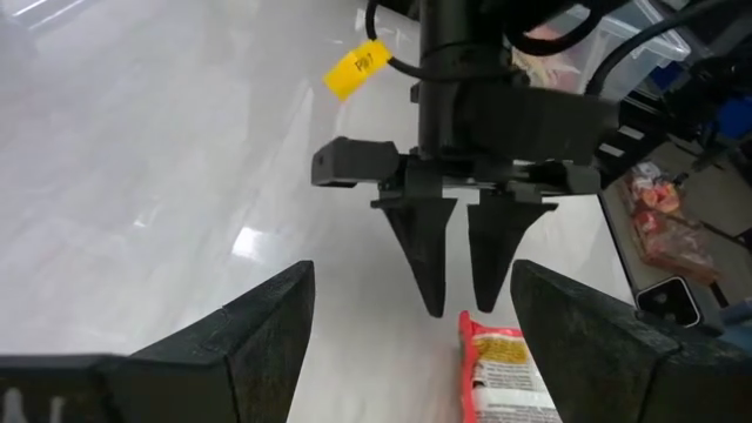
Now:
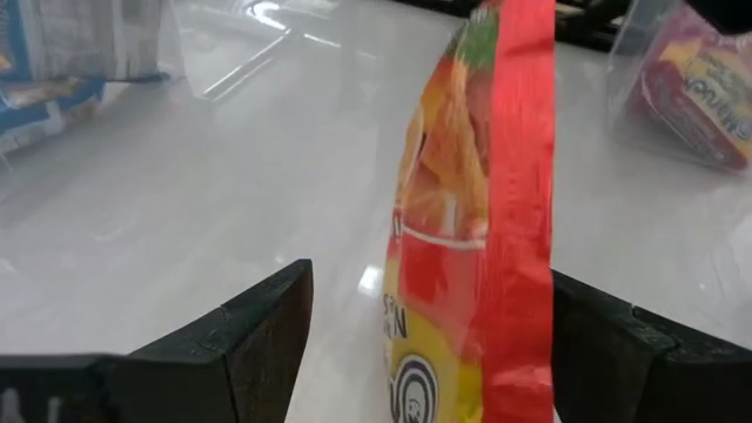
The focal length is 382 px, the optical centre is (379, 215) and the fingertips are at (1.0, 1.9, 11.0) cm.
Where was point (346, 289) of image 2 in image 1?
[217, 252]
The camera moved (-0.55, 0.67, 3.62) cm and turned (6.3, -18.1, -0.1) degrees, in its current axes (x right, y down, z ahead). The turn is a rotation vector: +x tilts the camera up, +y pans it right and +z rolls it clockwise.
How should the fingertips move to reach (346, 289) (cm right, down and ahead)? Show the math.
Same point in image 1: (217, 252)
Lens distortion: small
Without the rotation = (217, 252) rotated by (-6.3, 18.1, 0.1) degrees = (345, 291)
Parallax in y = 291 − 289 = 2 px, too small to triangulate
Depth ≈ 22.0 cm
Right of the camera = (x − centre x) × depth / focal length = (346 − 379) × 22.0 / 382 = -1.9 cm
Down from the camera = (y − centre y) × depth / focal length = (289 − 215) × 22.0 / 382 = 4.3 cm
Offset = (right, down, depth) − fingertips = (-1.9, 4.3, 22.0) − (1.0, 1.9, 11.0) = (-2.9, 2.4, 11.0) cm
Would closing now pinch that exact spot? no
